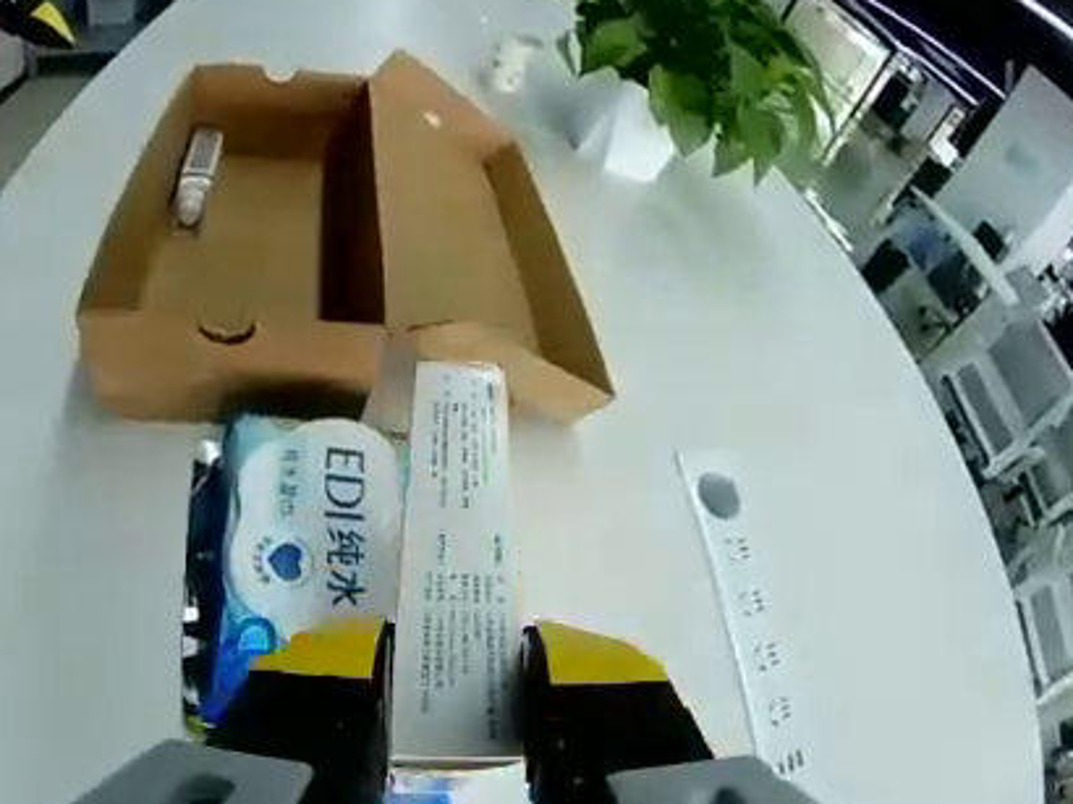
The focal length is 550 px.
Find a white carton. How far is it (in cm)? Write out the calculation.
Position in the image: (456, 595)
Edges: (401, 564), (511, 564)
Apparent size = 511 - 401 = 110 px
Physical size ≈ 2.4 cm
Depth = focal length × physical size / apparent size = 550 × 2.4 / 110 = 12.0 cm
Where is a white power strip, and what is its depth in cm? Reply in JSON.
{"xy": [713, 483], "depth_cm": 38.5}
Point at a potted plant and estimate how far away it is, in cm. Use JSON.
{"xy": [713, 72], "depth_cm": 48.0}
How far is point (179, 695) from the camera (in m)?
0.203
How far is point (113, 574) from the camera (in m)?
0.226
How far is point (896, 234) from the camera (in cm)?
300.0
